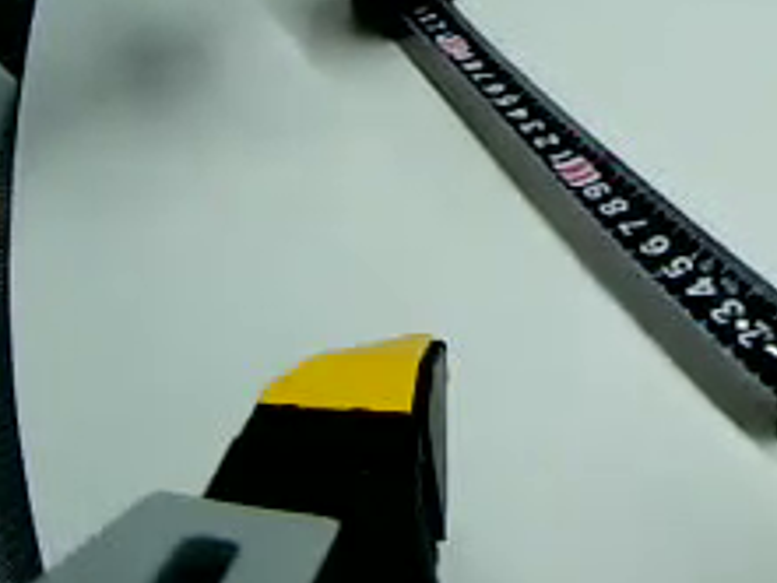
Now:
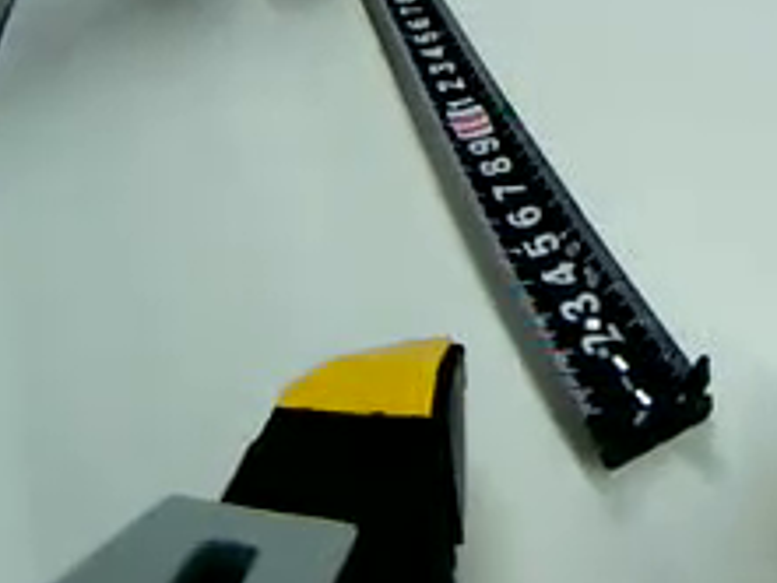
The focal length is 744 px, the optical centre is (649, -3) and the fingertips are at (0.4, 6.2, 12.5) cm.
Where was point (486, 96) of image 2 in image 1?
[579, 147]
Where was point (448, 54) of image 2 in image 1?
[533, 113]
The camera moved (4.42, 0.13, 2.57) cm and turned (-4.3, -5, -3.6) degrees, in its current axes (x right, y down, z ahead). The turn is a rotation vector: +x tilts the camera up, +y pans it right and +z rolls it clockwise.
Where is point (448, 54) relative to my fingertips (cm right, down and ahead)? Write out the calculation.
Same point in image 1: (533, 113)
Lens distortion: small
With the camera's turn undone = (533, 113) rotated by (4.3, 5, 3.6) degrees = (594, 50)
Shift in x = 594 - 448 = 146 px
Pixels from centre = 594 - 649 = -55 px
Depth = (focal length * move right - pixels from centre * move ahead) / shift = (744 * 4.42 - (-55) * 2.57) / 146 = (3288.48 - (-141.35)) / 146 = 3429.83 / 146 = 23.5 cm
Right of the camera ≈ -6.5 cm
Down from the camera ≈ 1.9 cm
Offset = (right, down, depth) - fingertips = (-6.5, 1.9, 23.5) - (0.4, 6.2, 12.5) = (-6.9, -4.3, 11.0) cm
Between the fingers? no
